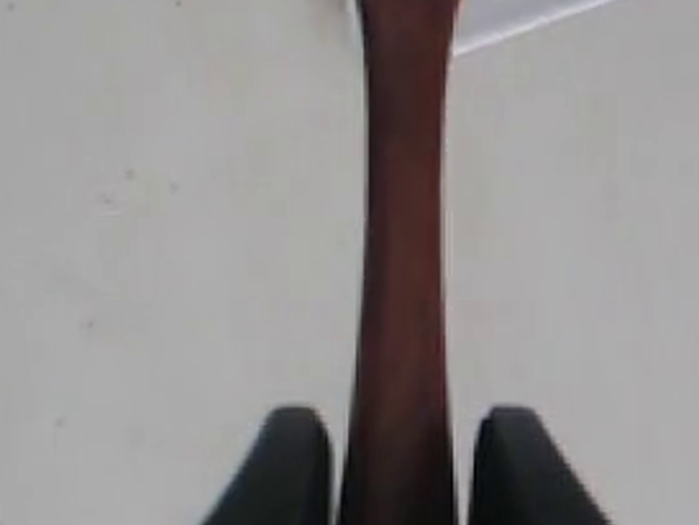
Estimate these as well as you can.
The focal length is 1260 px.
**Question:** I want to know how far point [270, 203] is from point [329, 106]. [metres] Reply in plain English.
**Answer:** From point [270, 203] to point [329, 106] it is 0.037m.

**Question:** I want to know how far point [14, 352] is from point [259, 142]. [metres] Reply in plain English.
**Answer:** From point [14, 352] to point [259, 142] it is 0.096m.

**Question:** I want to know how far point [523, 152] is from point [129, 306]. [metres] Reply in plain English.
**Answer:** From point [523, 152] to point [129, 306] it is 0.183m.

